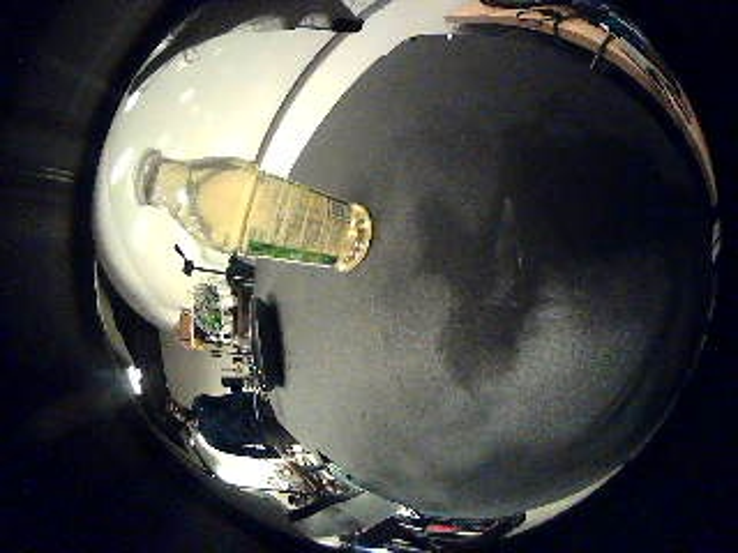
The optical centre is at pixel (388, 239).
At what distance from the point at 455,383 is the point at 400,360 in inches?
1.83

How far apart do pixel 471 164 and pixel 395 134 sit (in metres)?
0.11

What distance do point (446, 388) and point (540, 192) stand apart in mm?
139

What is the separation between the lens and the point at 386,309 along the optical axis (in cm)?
13.8

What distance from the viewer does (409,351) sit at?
0.11 m

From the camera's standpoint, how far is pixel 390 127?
205mm

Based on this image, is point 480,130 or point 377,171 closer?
point 480,130

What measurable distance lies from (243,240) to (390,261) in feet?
0.37

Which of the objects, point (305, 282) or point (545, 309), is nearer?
point (545, 309)

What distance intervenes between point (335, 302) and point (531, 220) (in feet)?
0.66

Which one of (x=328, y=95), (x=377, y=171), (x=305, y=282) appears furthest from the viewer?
(x=328, y=95)

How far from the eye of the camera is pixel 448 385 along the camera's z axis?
89 millimetres

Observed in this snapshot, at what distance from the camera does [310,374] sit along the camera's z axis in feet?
0.63

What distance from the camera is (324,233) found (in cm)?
13.1

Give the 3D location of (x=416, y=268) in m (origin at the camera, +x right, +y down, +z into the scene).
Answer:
(0.010, 0.029, 0.131)

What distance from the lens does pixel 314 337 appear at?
0.20m

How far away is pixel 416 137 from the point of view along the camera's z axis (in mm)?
170

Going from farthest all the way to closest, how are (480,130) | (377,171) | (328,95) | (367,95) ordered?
(328,95) → (367,95) → (377,171) → (480,130)

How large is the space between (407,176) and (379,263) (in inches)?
3.38

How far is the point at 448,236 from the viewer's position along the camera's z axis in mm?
121

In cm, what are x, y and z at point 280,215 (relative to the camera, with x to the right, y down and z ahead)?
(-8.3, -1.0, 10.2)

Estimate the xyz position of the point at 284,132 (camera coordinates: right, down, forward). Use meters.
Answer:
(-0.414, -0.341, 0.484)

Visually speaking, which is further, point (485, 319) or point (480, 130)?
point (480, 130)
